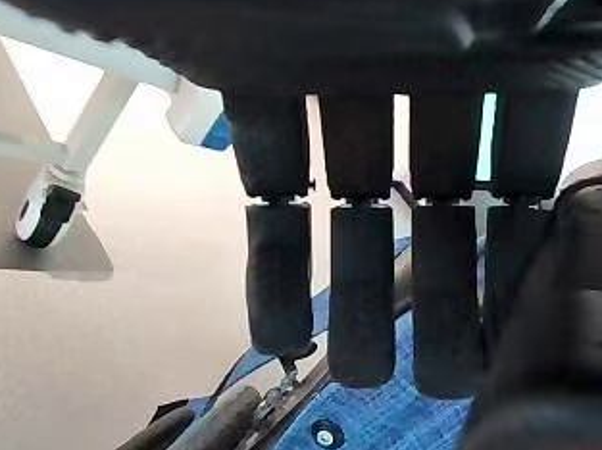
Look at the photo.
<question>I want to know how far the surface at (406, 62) is from the camera.
[A] 8.2 cm
[B] 15.7 cm</question>
<answer>[A]</answer>
<question>The surface at (449, 75) is it farther from camera than the surface at (25, 235)?
[A] No
[B] Yes</question>
<answer>[A]</answer>
<question>How much further from the camera does the surface at (104, 243) appear to be than the surface at (260, 43)?
[A] 85.4 cm
[B] 60.1 cm</question>
<answer>[A]</answer>
<question>Please tell me the depth of the surface at (595, 302) as seen from the camera.
[A] 23.5 cm
[B] 15.6 cm
[C] 10.3 cm
[D] 6.8 cm</question>
<answer>[D]</answer>
<question>How far from the camera would you say the surface at (60, 204) is?
[A] 172.8 cm
[B] 89.0 cm
[C] 651.3 cm
[D] 335.5 cm</question>
<answer>[B]</answer>
<question>Q: distance between the surface at (260, 43) and the surface at (104, 243)?
[A] 262.0 cm
[B] 153.5 cm
[C] 89.9 cm</question>
<answer>[C]</answer>
<question>Give me the direct distance from the surface at (25, 235) to the surface at (595, 302).
[A] 88.5 cm
[B] 41.2 cm</question>
<answer>[A]</answer>
